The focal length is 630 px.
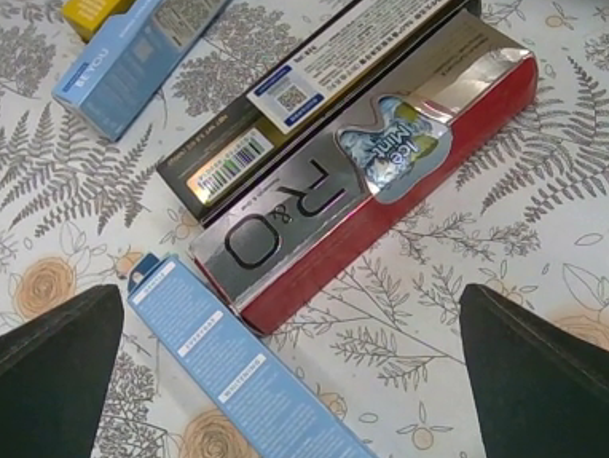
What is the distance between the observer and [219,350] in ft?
0.926

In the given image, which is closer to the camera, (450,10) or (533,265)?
(533,265)

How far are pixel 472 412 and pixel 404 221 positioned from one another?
0.099 meters

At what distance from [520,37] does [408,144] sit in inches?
4.40

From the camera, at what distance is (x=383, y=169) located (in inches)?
11.55

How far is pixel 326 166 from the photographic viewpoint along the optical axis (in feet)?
0.987

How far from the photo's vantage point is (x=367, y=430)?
0.942 feet

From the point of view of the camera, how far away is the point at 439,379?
288mm

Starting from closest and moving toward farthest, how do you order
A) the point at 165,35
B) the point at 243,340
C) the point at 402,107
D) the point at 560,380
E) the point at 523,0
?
the point at 560,380 < the point at 243,340 < the point at 402,107 < the point at 523,0 < the point at 165,35

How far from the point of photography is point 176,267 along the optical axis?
1.002 ft

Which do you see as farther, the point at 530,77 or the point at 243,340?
the point at 530,77

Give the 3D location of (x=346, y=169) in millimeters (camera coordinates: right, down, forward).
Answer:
(20, -28, 297)

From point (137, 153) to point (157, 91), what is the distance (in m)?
0.047

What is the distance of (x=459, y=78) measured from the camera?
300mm

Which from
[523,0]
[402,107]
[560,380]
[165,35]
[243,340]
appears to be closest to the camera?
[560,380]

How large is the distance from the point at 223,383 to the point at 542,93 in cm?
22.1

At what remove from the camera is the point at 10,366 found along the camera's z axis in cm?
9.5

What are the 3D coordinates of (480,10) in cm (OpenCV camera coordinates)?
(9.4, -11.7, 33.3)

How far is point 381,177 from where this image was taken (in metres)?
0.293

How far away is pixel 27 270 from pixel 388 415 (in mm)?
231

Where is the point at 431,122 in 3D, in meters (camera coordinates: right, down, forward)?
(0.060, -0.050, 0.296)

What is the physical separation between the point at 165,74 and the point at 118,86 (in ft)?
0.118

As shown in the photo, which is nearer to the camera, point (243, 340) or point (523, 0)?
point (243, 340)
